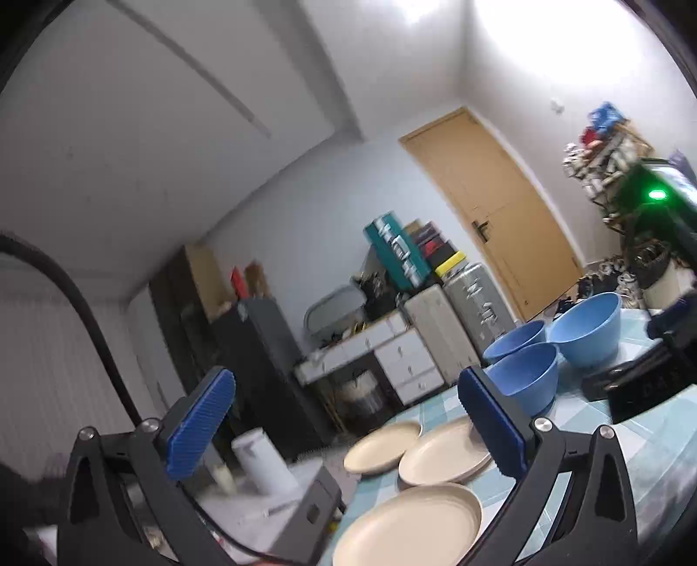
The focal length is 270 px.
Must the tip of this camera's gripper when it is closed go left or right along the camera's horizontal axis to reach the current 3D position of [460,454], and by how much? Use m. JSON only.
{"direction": "right", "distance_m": 0.199}

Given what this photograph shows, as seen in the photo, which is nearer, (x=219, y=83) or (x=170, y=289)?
(x=219, y=83)

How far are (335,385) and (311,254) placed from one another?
1.236 metres

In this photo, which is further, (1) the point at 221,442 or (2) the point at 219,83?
(1) the point at 221,442

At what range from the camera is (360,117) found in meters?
2.144

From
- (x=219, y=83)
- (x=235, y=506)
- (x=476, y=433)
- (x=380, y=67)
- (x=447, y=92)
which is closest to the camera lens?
(x=476, y=433)

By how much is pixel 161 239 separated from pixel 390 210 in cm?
242.2

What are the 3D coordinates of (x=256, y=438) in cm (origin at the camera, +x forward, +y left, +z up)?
(76.0, 29.9, -49.9)

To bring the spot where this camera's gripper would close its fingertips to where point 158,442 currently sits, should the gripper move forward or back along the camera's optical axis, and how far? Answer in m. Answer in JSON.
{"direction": "back", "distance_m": 0.074}

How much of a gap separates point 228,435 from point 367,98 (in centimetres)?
342.2

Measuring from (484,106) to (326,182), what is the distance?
1.926 metres

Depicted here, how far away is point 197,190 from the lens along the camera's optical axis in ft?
6.997

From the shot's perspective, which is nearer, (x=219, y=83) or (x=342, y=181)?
(x=219, y=83)

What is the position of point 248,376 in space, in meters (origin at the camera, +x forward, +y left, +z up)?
(2.103, 0.828, -0.749)

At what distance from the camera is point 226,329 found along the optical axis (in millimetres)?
2171

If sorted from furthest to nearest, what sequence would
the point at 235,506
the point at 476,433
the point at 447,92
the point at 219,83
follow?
1. the point at 447,92
2. the point at 219,83
3. the point at 235,506
4. the point at 476,433

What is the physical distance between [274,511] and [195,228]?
9.415 feet

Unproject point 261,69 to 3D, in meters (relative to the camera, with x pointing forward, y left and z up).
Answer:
(1.359, 0.600, 1.566)

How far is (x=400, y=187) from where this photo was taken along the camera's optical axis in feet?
7.808

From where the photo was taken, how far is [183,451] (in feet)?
0.205

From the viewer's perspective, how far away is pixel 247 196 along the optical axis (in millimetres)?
2707

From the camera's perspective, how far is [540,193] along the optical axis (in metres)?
2.027

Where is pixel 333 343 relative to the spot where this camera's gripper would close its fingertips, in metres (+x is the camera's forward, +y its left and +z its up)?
(1.883, 0.090, -0.380)

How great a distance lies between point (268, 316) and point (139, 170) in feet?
5.653

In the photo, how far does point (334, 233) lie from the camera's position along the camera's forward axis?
2.507 m

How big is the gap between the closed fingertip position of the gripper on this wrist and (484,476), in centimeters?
33.8

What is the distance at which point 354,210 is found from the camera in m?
2.473
